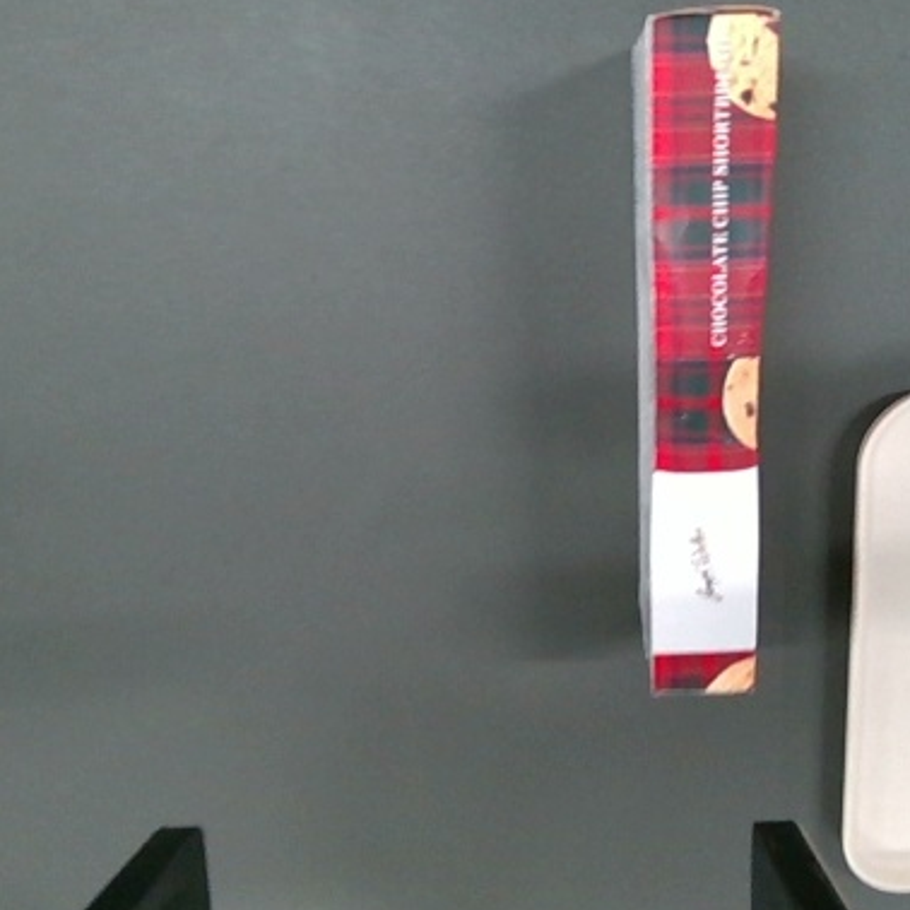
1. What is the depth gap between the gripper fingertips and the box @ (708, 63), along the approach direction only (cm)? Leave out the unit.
14.5
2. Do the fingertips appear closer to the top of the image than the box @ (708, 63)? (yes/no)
No
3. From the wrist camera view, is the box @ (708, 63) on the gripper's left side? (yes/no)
No
